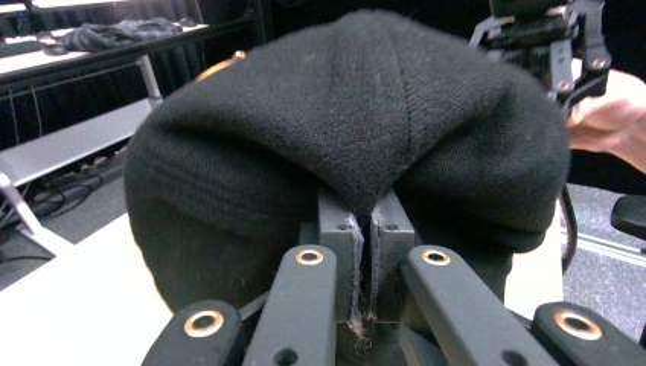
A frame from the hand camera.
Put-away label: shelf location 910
How far back is the spot at pixel 604,170 relative to the beanie at 351,144, as seen by the camera in inches?

about 49 inches

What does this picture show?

A robotic gripper is pinching a piece of dark fabric that looks like a cap or hat above a white surface.

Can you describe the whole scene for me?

In the foreground, a dark gray gripper with brass-colored fittings holds a bunched dark fabric item that looks like a cap or hat over a white surface. On the right, part of a hand is visible beside another dark mechanical device. Behind them are a table with dark cloth on it, cables on a gray floor, and dark curtains.

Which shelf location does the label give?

Shelf location 910

I'd like the distance from the camera to the spot at pixel 380,159. Answer in inches.

about 3 inches

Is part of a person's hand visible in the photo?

Yes, part of a hand is visible at the right edge.

